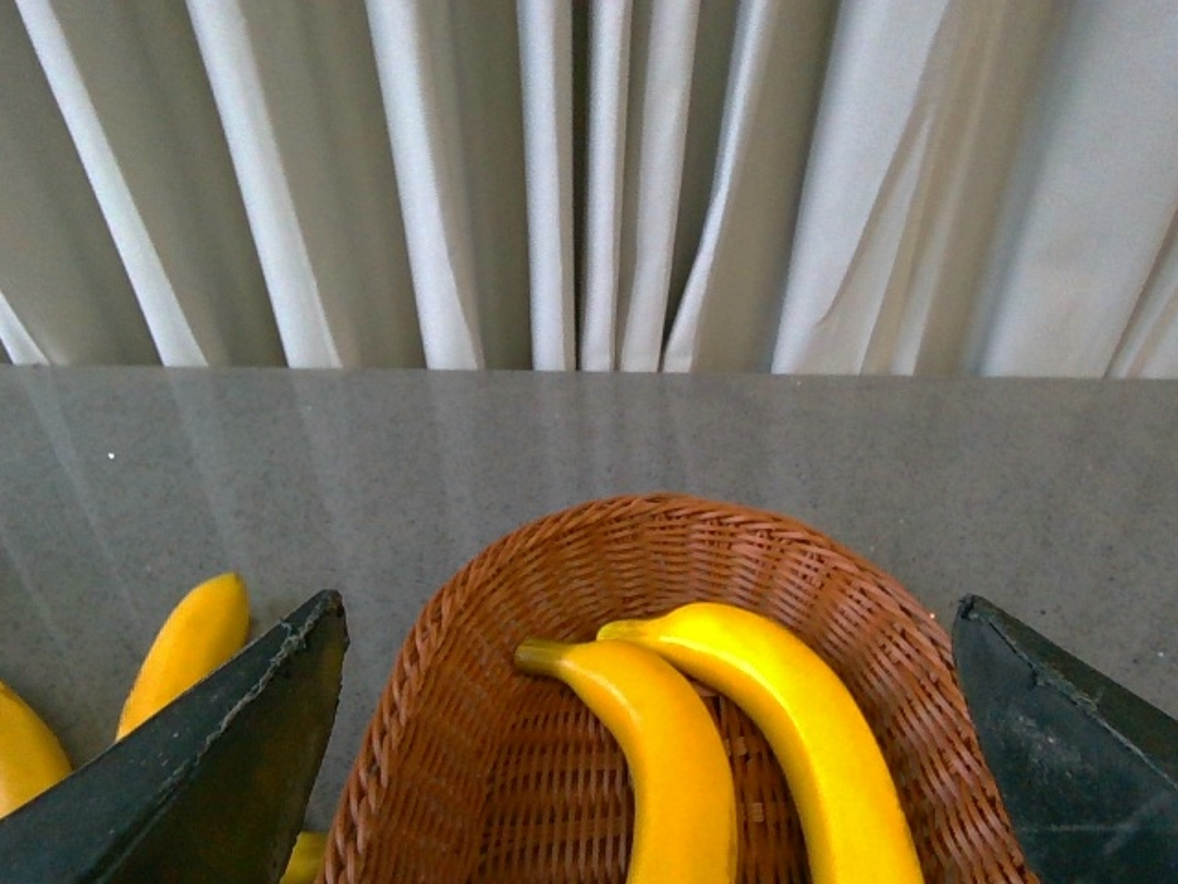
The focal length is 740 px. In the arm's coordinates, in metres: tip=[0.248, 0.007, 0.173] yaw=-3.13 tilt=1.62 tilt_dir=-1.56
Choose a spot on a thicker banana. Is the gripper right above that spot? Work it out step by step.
Thicker banana: at (207, 627)
Spot straight below the gripper: below the image
Error right in the image ≈ -0.205 m
Error up in the image ≈ 0.207 m
Image right, in the arm's axes = (cos(yaw), sin(yaw)) = (cos(-3.13), sin(-3.13)) = (-1.000, -0.012)
Image up, in the arm's axes = (-sin(yaw), cos(yaw)) = (0.012, -1.000)
Move = error right × image right + error up × image up = -0.205 × (-1.000, -0.012) + 0.207 × (0.012, -1.000) = (0.207, -0.205) m
Target = tip + move = (0.248, 0.007) + (0.207, -0.205) = (0.455, -0.198) m
Length of the move = √(0.207² + (-0.205)²) = 0.291 m
Lined up (within 0.02 m)? 0.291 ≥ 0.02, so no
